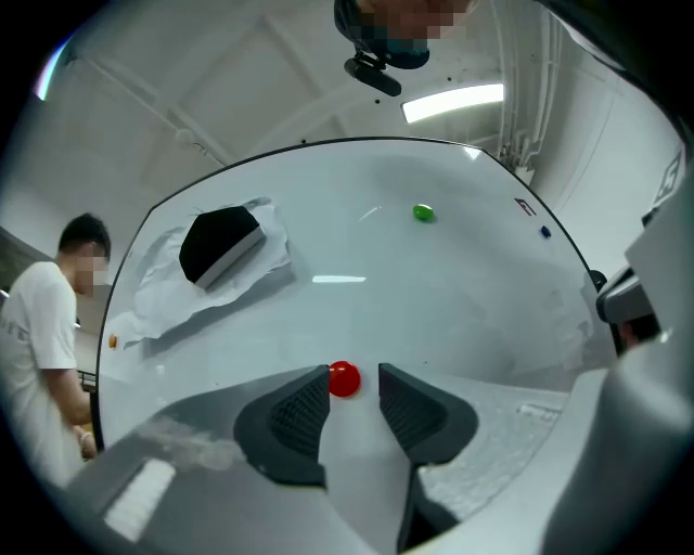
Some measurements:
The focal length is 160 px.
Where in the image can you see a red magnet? (344, 378)
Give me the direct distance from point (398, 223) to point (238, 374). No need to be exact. 26 centimeters or so.
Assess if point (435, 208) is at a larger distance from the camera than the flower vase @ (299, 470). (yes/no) I don't see any flower vase in this image.
